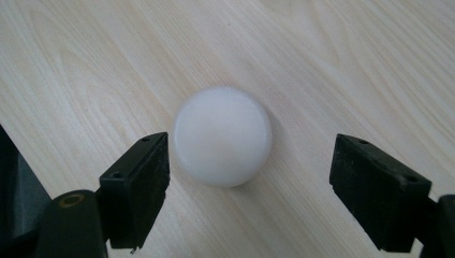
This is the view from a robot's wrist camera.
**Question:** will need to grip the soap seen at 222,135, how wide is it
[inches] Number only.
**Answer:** 2.4

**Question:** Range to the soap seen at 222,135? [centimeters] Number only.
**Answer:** 14.1

